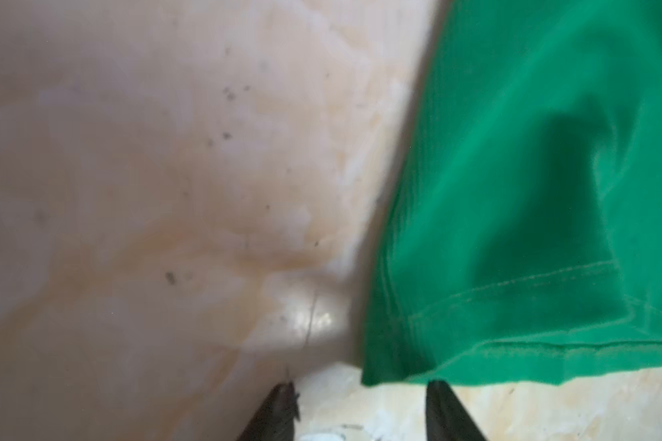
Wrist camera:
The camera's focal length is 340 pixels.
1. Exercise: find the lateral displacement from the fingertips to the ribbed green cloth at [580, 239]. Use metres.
The TCP must translate sideways to align with the ribbed green cloth at [580, 239], by 0.073 m right.
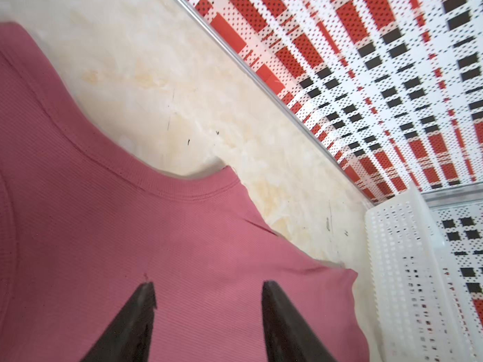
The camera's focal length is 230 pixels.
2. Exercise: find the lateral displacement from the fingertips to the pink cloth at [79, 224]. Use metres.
The TCP must translate sideways to align with the pink cloth at [79, 224], by 0.078 m left.
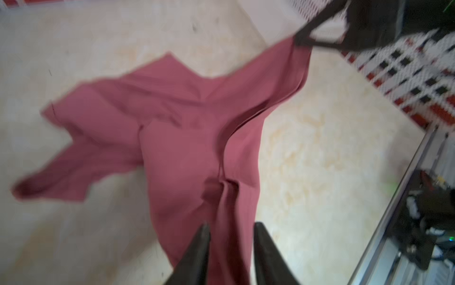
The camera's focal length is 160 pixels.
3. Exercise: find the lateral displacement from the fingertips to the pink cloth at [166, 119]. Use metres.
The TCP must translate sideways to align with the pink cloth at [166, 119], by 0.105 m left.
